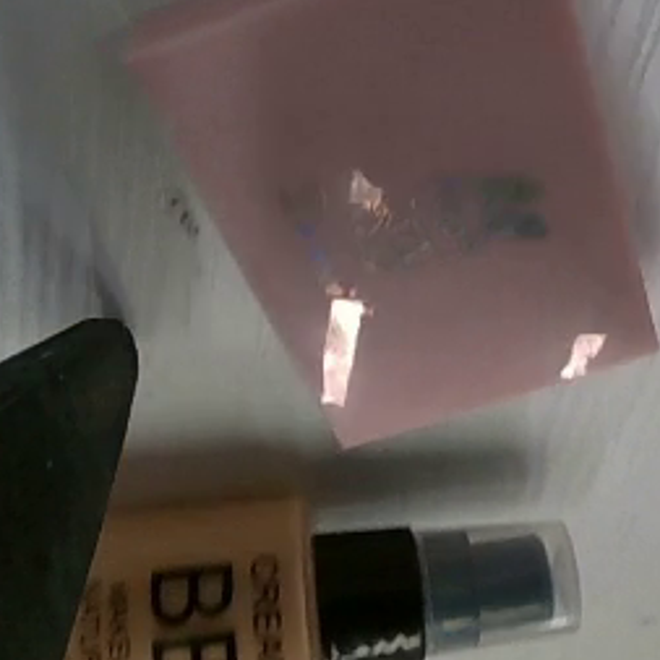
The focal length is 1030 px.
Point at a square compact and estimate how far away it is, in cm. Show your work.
Position in the image: (397, 194)
Endpoints: (224, 241), (599, 112)
Size in the image = √((599 − 224)² + (241 − 112)²) = 397 px
True size ≈ 5.1 cm
Depth = focal length × true size / size in the image = 1030 × 5.1 / 397 = 13.2 cm
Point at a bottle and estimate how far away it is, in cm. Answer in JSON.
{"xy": [293, 611], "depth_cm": 15.5}
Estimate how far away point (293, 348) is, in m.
0.144
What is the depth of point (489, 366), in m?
0.150
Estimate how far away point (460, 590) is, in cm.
16.4
